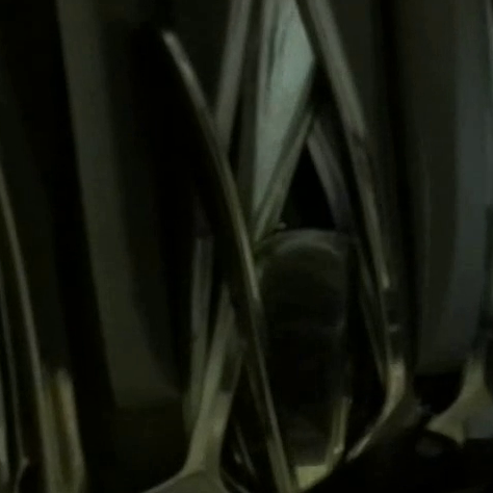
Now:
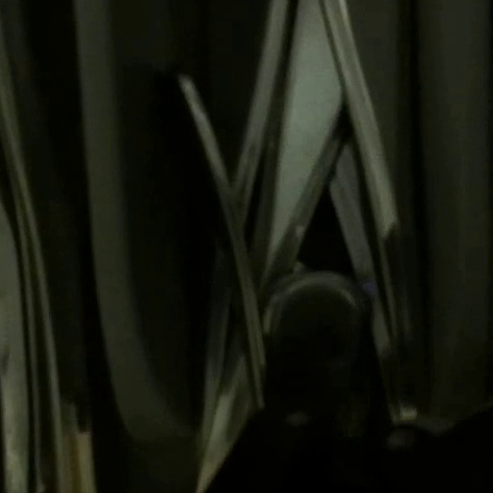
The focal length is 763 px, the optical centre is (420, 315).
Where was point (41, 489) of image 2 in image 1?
[24, 463]
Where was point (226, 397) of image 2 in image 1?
[215, 358]
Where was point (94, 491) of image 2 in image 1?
[81, 460]
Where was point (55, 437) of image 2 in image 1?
[38, 409]
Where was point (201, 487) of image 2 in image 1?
[195, 452]
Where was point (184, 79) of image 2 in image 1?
[166, 32]
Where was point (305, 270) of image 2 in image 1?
[290, 229]
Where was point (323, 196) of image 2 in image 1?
[303, 151]
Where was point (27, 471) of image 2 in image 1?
[7, 445]
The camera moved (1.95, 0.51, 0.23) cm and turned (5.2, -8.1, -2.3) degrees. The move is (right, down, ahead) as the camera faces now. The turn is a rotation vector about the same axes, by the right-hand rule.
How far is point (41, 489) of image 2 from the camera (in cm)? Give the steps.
Match in image 1: (24, 463)
Lens distortion: small
Without the rotation = (24, 463) rotated by (-5.2, 8.1, 2.3) degrees = (139, 512)
Parallax in x = 139 − 41 = 98 px
Pixels from centre = 139 − 420 = -281 px
Depth = (focal length × move right − pixels from centre × move ahead) ÷ parallax = (763 × 1.95 − (-281) × 0.23) ÷ 98 = (1487.85 − (-64.63)) ÷ 98 = 1552.48 ÷ 98 = 15.8 cm
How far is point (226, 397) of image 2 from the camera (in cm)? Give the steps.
Match in image 1: (215, 358)
Lens distortion: small
Without the rotation = (215, 358) rotated by (-5.2, 8.1, 2.3) degrees = (323, 420)
Parallax in x = 323 − 226 = 97 px
Pixels from centre = 323 − 420 = -97 px
Depth = (focal length × move right − pixels from centre × move ahead) ÷ parallax = (763 × 1.95 − (-97) × 0.23) ÷ 97 = (1487.85 − (-22.31)) ÷ 97 = 1510.16 ÷ 97 = 15.6 cm
